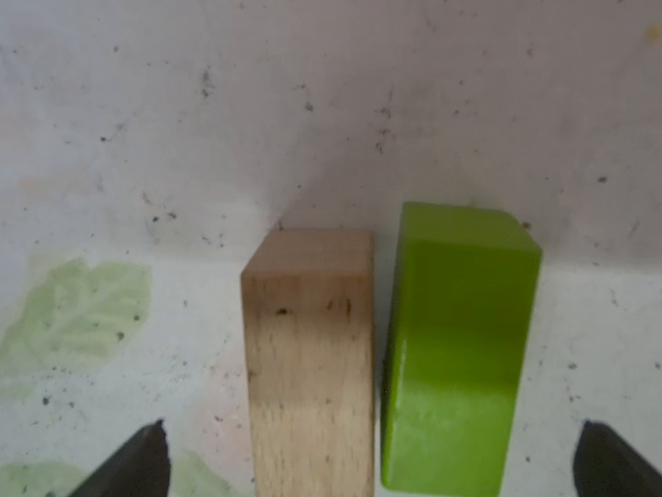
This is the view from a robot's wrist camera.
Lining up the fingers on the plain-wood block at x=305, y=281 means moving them 1.4 cm to the left and 2.5 cm up.
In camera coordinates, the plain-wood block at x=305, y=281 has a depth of 10.1 cm.
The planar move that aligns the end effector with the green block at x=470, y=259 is 2.2 cm to the right and 3.0 cm up.
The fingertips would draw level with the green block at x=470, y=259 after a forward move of 2.0 cm.
